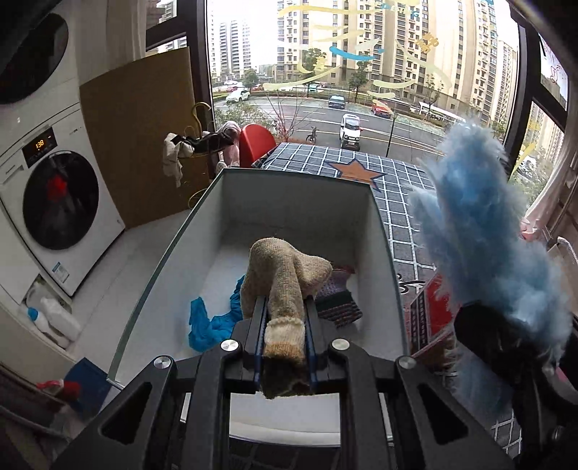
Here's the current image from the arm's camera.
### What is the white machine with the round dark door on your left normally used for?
Washing or drying clothes

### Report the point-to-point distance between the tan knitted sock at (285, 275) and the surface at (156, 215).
1.368 m.

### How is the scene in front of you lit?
Bright daylight comes in through the large windows.

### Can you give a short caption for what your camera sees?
A gripper holds a tan fabric item over an open white bin near a large window facing a street.

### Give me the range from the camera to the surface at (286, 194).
0.298 m.

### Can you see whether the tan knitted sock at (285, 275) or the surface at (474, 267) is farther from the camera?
The tan knitted sock at (285, 275).

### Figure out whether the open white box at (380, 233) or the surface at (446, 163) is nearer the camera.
The surface at (446, 163).

